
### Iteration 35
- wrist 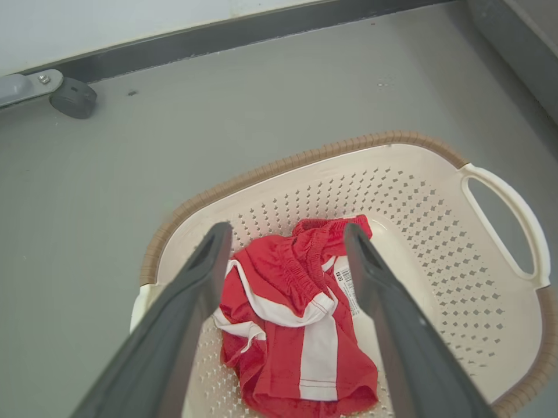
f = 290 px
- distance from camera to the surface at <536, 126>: 18.0in
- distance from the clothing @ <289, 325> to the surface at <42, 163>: 18.0in
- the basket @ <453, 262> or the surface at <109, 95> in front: The basket @ <453, 262>
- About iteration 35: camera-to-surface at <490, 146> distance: 17.6in
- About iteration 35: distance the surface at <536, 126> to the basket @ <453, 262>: 14.5in

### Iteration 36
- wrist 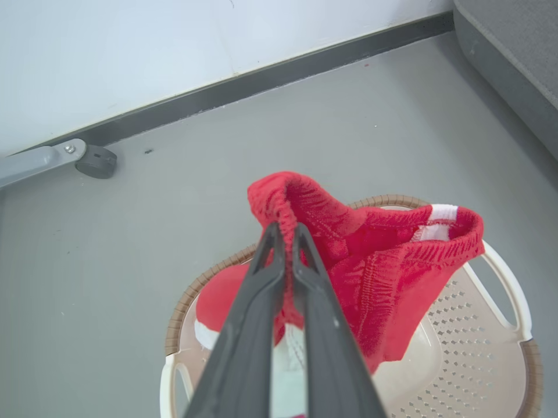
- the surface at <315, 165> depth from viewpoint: 17.5in
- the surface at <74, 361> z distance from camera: 14.1in
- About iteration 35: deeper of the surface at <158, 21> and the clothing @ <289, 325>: The surface at <158, 21>
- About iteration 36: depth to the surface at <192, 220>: 16.9in

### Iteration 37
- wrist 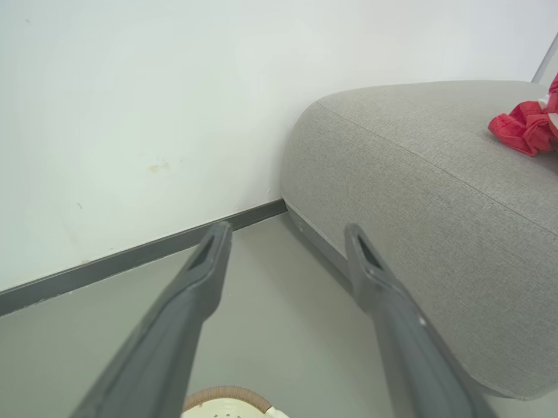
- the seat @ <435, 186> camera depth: 14.1in
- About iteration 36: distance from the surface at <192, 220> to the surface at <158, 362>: 7.8in

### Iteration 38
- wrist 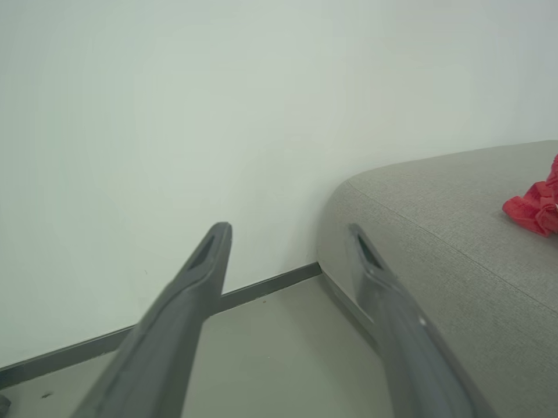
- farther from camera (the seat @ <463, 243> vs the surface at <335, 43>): The surface at <335, 43>
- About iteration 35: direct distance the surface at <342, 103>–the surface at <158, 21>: 12.7in

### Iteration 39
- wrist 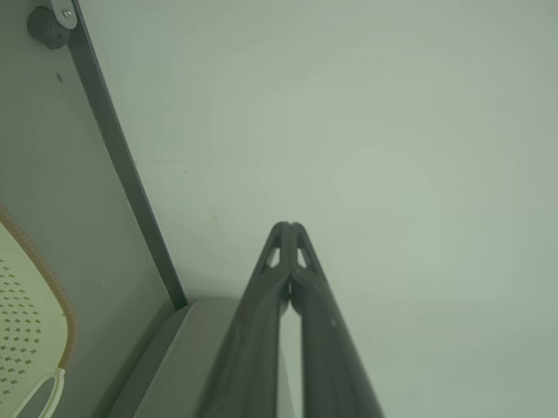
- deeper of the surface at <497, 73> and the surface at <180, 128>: The surface at <180, 128>
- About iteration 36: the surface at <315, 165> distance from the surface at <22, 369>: 19.9in
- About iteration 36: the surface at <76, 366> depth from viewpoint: 14.0in
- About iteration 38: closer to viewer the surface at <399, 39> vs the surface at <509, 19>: The surface at <399, 39>
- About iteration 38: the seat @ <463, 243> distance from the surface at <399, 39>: 17.1in
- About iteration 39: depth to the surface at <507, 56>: 17.8in
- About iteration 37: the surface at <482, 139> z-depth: 15.1in
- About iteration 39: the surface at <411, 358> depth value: 31.9in
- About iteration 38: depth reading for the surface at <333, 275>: 24.3in
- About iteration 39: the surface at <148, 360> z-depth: 26.3in
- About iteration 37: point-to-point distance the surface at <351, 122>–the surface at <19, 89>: 17.7in
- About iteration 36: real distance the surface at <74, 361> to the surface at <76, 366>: 0.3in
